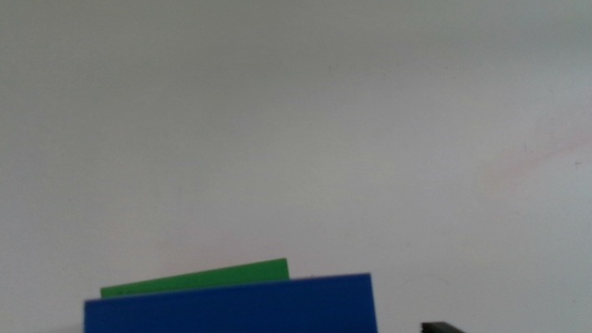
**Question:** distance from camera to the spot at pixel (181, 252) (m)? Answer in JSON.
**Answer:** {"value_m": 0.221}

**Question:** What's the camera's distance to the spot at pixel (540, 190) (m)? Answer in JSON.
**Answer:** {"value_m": 0.221}

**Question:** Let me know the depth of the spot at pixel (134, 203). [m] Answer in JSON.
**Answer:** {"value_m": 0.224}

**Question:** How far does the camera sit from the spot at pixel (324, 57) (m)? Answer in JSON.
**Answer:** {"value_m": 0.228}

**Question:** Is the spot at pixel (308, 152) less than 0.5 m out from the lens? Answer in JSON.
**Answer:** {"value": true}

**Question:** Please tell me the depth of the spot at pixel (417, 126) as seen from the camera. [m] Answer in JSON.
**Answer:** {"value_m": 0.224}

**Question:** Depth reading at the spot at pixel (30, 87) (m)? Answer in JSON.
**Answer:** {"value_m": 0.230}

